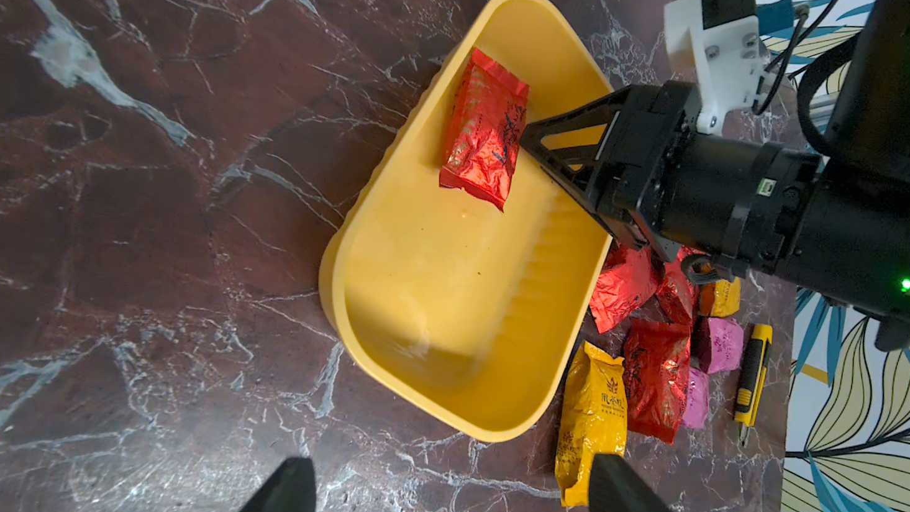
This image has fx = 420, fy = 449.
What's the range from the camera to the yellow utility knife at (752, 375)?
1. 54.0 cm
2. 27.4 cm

1.

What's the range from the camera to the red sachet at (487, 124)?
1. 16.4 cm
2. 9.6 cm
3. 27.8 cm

3.

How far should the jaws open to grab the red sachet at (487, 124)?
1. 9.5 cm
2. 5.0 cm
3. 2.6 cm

2.

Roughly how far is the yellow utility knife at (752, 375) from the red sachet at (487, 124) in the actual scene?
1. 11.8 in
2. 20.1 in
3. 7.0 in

2.

